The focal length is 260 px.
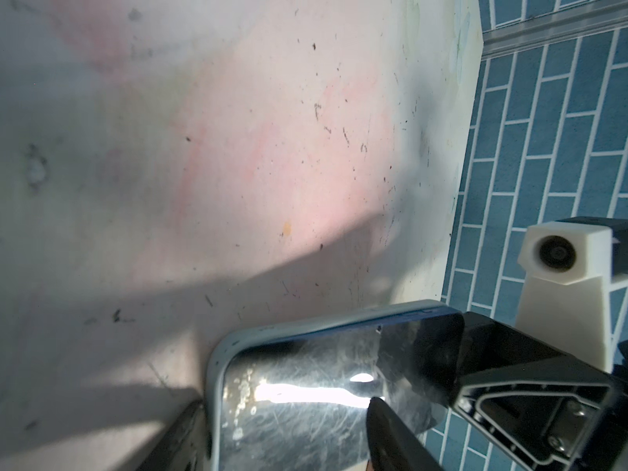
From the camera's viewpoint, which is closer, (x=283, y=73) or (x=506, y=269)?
(x=283, y=73)

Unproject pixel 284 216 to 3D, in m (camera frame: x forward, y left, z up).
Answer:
(0.116, 0.014, 0.007)

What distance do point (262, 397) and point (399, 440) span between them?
0.159ft

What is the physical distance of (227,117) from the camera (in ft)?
0.29

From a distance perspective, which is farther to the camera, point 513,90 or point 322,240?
point 513,90

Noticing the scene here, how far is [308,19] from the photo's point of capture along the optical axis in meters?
0.12

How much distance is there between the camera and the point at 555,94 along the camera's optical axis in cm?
53.5

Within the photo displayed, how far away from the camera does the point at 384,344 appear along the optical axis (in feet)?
0.43

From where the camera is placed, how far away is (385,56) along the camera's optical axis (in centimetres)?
18.6

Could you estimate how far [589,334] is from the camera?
16.1cm

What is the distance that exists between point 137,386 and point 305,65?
12.8 cm

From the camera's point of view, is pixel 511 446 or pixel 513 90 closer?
pixel 511 446

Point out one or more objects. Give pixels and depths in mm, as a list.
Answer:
- screen [305,407]: 105 mm
- case [217,387]: 82 mm

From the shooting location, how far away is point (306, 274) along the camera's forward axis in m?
0.14

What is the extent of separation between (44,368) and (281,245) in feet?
0.27

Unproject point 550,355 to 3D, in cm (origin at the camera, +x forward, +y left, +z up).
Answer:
(16.5, -13.6, -6.5)

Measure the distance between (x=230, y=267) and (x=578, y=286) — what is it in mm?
187

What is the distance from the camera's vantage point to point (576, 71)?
1.712ft
